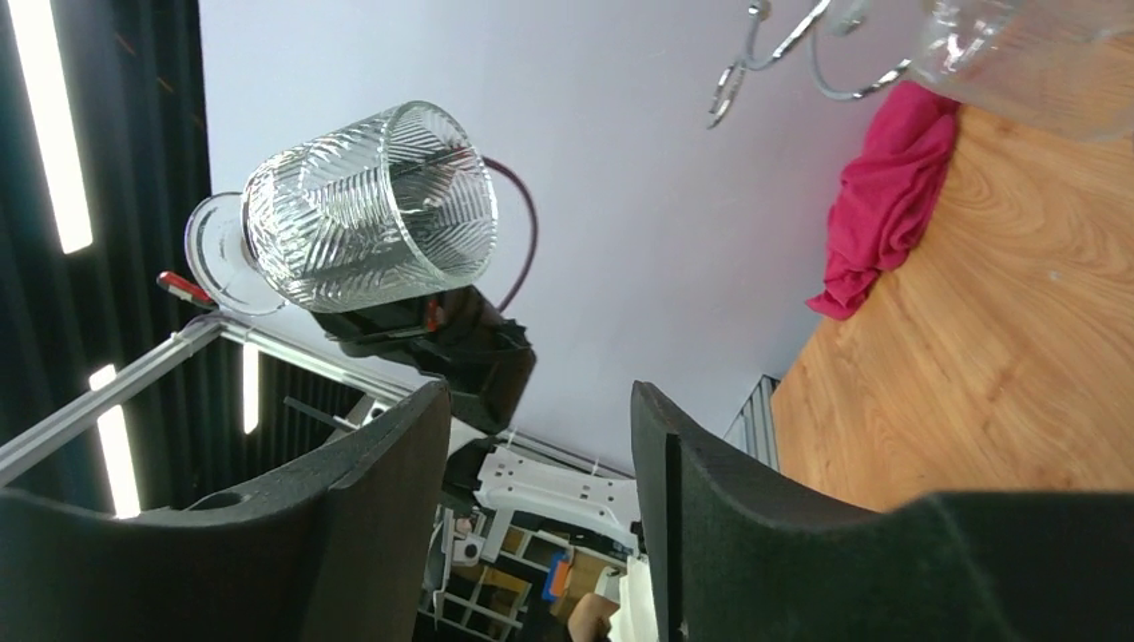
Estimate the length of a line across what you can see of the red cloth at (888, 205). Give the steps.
Physical size ~ 9.9 cm
Endpoints: (842, 188), (928, 221)
Size in pixels = sqrt((928 - 842)**2 + (221 - 188)**2) = 92 px
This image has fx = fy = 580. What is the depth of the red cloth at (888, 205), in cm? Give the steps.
Depth = focal length * physical size / size in pixels = 580 * 9.9 / 92 = 62.4 cm
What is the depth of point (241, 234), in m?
0.23
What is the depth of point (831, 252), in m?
0.68
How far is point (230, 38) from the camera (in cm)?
79.2
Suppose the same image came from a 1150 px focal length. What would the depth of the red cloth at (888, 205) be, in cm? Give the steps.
Depth = focal length * physical size / size in pixels = 1150 * 9.9 / 92 = 123.8 cm
